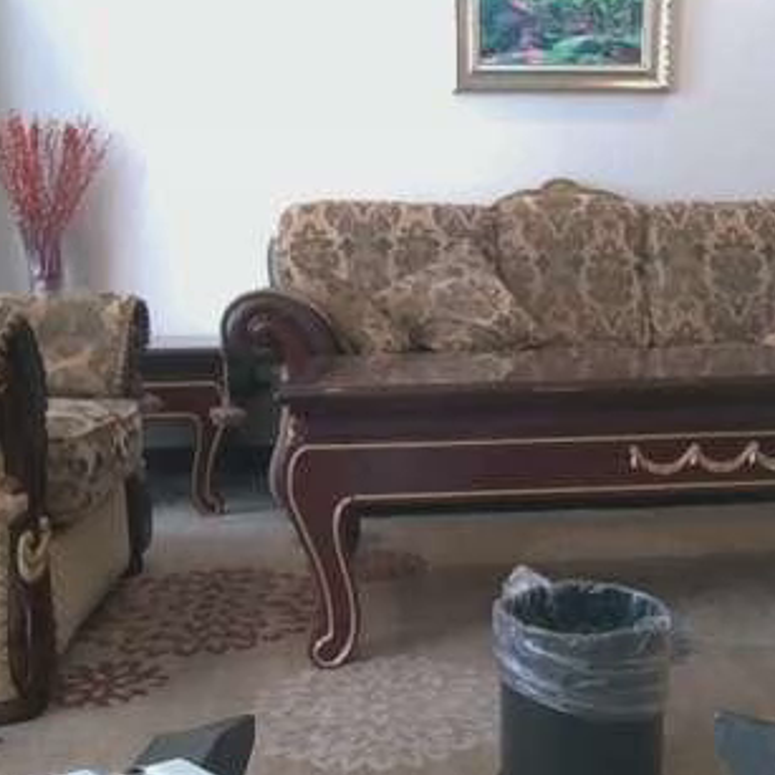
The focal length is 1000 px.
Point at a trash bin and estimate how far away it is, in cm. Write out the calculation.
Location: (579, 644)
Edges: (501, 692), (665, 692)
Apparent size = 665 - 501 = 164 px
Actual size ≈ 20.6 cm
Depth = focal length · actual size / apparent size = 1000 · 20.6 / 164 = 125.6 cm
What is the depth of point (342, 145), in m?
3.595
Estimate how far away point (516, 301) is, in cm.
339.3
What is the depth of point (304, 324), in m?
2.820
